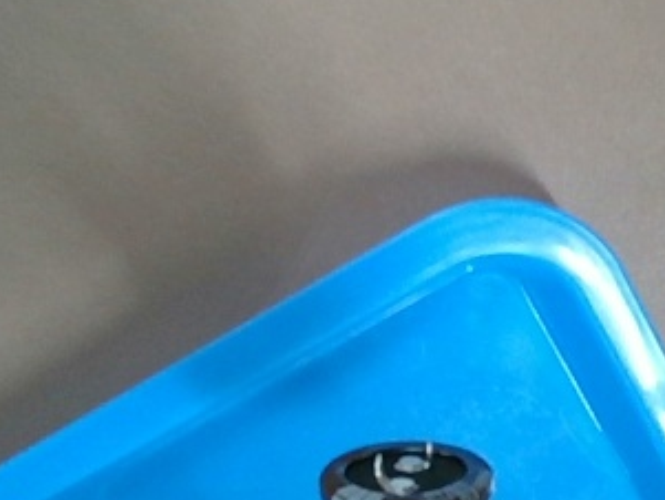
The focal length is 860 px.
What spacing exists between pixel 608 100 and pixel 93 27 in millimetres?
136

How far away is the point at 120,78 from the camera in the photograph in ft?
0.77

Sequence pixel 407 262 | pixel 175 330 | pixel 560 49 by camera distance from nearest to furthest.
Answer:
pixel 407 262, pixel 560 49, pixel 175 330

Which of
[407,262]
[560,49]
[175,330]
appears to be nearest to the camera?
[407,262]

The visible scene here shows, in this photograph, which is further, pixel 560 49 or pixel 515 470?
pixel 515 470

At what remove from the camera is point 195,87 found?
23.4cm

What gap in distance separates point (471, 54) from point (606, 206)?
5.7cm

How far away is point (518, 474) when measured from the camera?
248 millimetres

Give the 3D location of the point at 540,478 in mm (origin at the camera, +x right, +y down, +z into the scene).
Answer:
(62, 69, 248)

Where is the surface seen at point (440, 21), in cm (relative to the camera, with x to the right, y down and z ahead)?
(2.9, -6.0, 22.7)

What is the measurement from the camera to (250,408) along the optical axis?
0.25 metres

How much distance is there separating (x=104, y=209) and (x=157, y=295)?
27 mm

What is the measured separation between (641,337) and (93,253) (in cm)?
14.8

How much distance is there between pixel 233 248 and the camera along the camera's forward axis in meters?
0.24

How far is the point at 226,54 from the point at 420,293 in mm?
80

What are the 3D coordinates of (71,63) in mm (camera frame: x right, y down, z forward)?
(-66, -47, 234)

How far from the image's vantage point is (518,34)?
0.743 ft

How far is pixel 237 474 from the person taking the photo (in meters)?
0.25

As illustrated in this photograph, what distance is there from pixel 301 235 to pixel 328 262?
1.0cm

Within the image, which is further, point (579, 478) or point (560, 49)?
point (579, 478)

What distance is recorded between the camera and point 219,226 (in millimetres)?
241

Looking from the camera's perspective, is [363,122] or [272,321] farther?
[363,122]

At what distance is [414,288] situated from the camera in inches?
8.17
